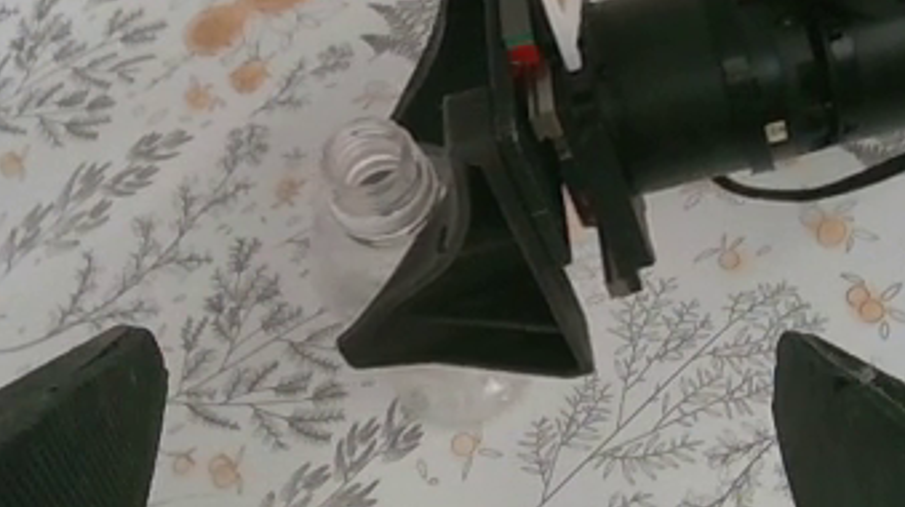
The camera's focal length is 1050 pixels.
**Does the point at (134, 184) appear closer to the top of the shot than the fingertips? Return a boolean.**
True

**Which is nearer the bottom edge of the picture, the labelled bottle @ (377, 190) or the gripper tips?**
The gripper tips

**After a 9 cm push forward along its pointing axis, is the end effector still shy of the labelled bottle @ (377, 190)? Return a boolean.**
True

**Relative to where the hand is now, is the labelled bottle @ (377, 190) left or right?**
Left

